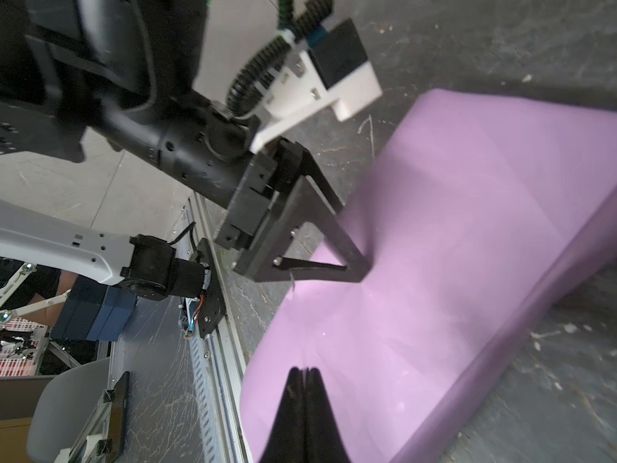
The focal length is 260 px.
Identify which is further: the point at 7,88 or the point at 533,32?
the point at 533,32

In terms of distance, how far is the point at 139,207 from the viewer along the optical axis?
693 millimetres

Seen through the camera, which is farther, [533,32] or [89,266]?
[89,266]

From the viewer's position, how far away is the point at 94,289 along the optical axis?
708mm

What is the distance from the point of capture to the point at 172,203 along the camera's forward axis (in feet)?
2.370

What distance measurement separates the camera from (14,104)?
13.2 cm

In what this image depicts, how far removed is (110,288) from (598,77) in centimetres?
98.7

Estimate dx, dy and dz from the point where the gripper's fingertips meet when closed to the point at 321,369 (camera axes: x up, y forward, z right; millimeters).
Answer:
(-37, 82, 10)

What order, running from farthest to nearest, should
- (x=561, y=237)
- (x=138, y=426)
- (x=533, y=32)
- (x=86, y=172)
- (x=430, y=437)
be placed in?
(x=86, y=172), (x=138, y=426), (x=533, y=32), (x=430, y=437), (x=561, y=237)

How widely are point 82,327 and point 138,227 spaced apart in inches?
11.74

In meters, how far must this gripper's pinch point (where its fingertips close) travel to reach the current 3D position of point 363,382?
0.079

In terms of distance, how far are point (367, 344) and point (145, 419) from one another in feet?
1.893

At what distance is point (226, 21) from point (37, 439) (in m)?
1.294

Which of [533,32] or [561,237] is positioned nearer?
[561,237]

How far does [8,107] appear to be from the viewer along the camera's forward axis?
0.431 ft

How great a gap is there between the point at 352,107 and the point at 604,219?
13.0 cm

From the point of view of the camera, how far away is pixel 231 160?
170 mm

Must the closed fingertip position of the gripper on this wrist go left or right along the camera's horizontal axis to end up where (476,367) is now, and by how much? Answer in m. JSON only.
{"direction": "right", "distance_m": 0.083}

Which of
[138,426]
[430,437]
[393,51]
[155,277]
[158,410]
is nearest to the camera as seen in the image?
[430,437]

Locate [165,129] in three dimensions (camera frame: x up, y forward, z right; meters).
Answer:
(0.059, 0.161, -0.089)

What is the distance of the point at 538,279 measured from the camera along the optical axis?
4.63 inches

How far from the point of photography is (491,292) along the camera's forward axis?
0.129m

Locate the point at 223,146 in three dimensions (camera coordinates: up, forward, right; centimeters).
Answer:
(5.1, 16.8, -5.6)

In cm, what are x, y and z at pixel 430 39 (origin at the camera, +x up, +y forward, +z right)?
(20.6, 29.8, 13.9)

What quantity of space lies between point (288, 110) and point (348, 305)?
13.1cm

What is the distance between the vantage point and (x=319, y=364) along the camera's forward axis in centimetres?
17.9

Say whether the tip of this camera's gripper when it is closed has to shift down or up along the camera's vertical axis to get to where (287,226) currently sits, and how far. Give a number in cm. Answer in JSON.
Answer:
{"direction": "up", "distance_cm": 5.3}
